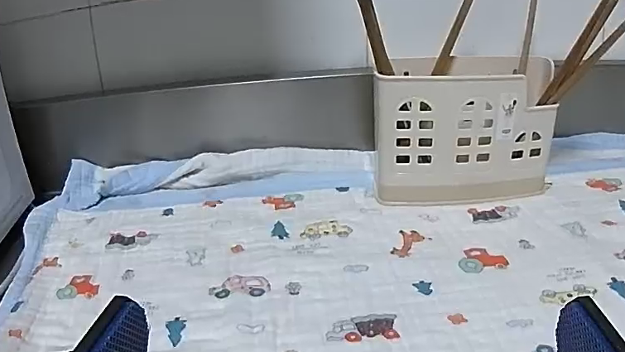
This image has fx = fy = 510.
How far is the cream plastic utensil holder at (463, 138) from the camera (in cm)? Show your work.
True span ≈ 15.7 cm
Edge pixels: (465, 57), (467, 203)
Span in the image = sqrt((467 - 465)^2 + (203 - 57)^2) = 146 px
Distance = focal length * true span / span in the image = 510 * 15.7 / 146 = 54.8 cm
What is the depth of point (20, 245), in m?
0.475
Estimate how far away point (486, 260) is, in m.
0.447
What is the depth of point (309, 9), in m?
0.575
